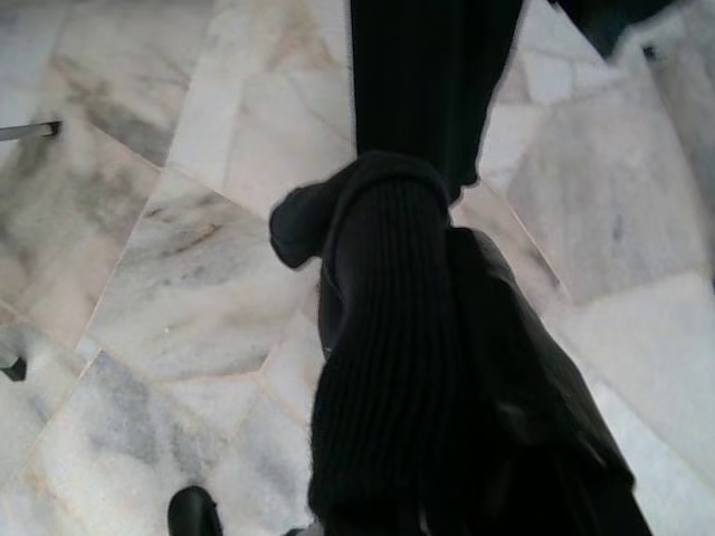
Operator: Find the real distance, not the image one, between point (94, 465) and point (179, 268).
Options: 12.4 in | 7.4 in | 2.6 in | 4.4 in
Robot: 12.4 in
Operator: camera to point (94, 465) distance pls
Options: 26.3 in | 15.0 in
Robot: 26.3 in
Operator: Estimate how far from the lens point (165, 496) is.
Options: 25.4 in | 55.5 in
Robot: 25.4 in
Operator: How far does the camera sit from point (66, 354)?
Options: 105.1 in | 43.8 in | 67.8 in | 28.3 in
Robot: 28.3 in
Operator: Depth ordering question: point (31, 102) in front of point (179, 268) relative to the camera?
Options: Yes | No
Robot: No
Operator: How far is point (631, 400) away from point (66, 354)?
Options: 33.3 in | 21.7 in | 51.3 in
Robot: 33.3 in
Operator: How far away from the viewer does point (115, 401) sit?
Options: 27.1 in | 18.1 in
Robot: 27.1 in
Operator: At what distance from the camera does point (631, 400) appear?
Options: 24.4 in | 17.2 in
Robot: 24.4 in
